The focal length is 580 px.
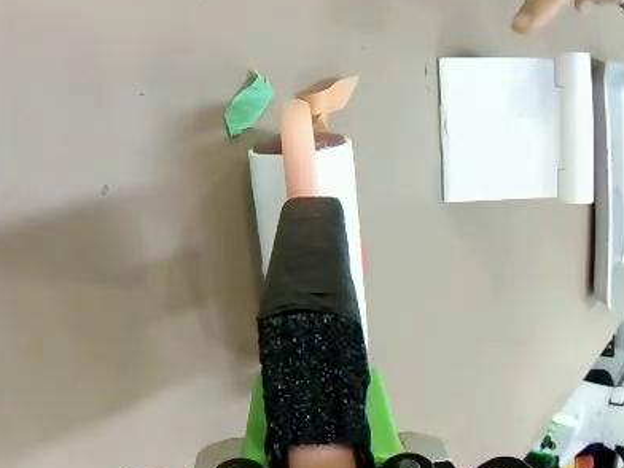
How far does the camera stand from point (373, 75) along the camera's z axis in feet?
1.090

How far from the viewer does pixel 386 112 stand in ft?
1.130

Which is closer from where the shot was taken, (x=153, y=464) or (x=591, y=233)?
(x=153, y=464)

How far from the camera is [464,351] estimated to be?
17.87 inches

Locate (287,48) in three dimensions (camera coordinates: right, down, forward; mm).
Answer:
(-12, -92, 277)

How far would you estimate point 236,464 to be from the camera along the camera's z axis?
3.93 inches

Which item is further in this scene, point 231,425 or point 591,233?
point 591,233

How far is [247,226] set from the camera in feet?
0.873

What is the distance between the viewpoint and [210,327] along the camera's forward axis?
254mm

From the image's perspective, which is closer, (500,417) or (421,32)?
(421,32)

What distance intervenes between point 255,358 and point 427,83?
219 millimetres

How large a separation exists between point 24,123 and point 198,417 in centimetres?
15.0

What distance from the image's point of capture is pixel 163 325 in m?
0.235

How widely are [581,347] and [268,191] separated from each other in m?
0.692

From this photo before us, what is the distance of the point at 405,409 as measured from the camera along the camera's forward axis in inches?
15.42

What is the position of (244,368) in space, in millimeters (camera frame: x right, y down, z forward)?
(-32, 65, 272)

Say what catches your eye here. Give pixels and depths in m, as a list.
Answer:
- table (83, 67): 0.197 m
- green scrap (244, 107): 0.258 m
- orange scrap (331, 93): 0.299 m

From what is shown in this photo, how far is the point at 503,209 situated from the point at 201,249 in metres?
0.328
